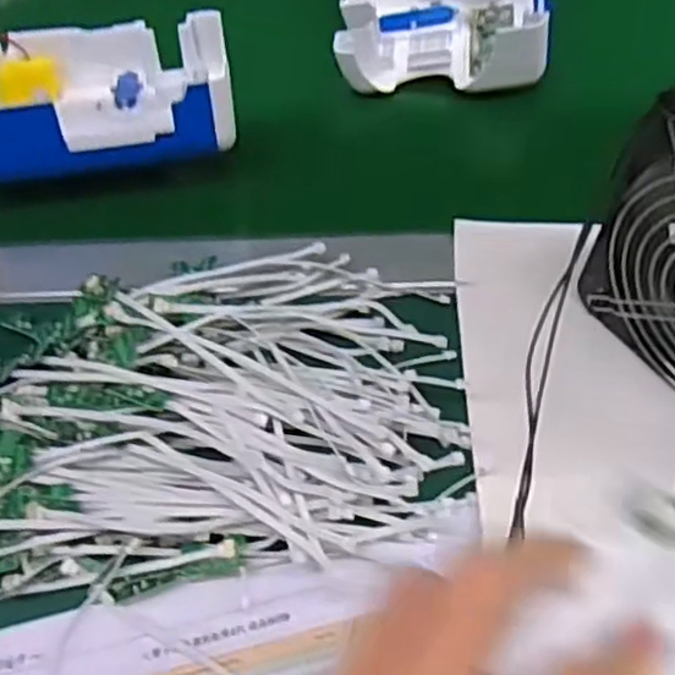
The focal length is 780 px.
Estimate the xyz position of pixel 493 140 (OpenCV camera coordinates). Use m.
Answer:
(0.108, -0.137, 0.576)

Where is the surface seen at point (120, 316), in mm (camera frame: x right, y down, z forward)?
(-116, -10, 407)

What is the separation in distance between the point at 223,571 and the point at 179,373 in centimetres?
10.3

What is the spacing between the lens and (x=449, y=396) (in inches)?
16.29

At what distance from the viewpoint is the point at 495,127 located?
1.875ft

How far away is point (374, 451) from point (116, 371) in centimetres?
13.6

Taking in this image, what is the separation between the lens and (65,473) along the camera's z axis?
36.9 centimetres

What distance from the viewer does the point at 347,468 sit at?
36.9 centimetres

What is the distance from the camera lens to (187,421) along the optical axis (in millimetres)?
376

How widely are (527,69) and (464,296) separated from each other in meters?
0.172

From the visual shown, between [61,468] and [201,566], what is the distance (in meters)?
0.085

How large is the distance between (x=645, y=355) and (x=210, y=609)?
0.849ft

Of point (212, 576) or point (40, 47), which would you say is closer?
point (212, 576)

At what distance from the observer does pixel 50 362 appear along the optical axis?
409mm

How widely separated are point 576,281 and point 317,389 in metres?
0.162

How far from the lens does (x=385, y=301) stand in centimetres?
44.8

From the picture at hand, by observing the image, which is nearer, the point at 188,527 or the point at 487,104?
the point at 188,527

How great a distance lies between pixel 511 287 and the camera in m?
0.451

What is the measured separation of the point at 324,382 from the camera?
399 mm

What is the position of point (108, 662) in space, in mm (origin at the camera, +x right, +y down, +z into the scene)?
(-106, 150, 340)
